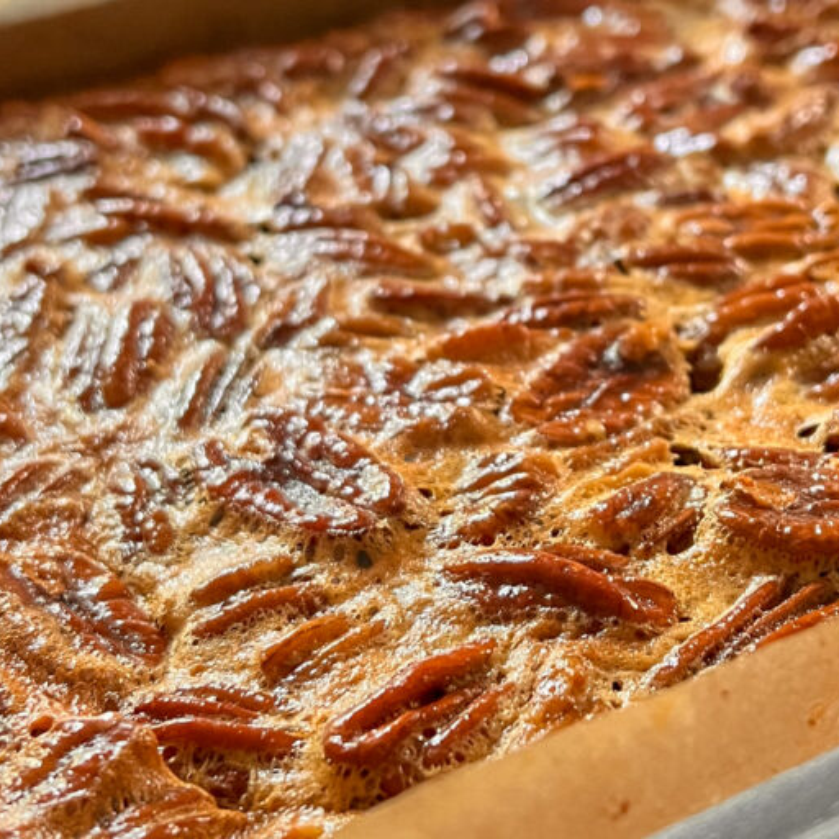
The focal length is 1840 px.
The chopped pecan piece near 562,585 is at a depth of 8.5 inches.
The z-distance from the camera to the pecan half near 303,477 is 9.2 inches.
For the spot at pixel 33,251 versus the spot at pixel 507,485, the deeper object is the spot at pixel 33,251.
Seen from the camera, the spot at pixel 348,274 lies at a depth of 10.7 inches.
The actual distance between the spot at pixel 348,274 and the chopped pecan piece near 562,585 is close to 2.9 inches.
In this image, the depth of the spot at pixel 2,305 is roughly 10.4 inches.
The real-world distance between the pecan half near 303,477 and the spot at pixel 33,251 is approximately 2.8 inches.
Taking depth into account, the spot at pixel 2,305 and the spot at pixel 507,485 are 3.3 inches apart.
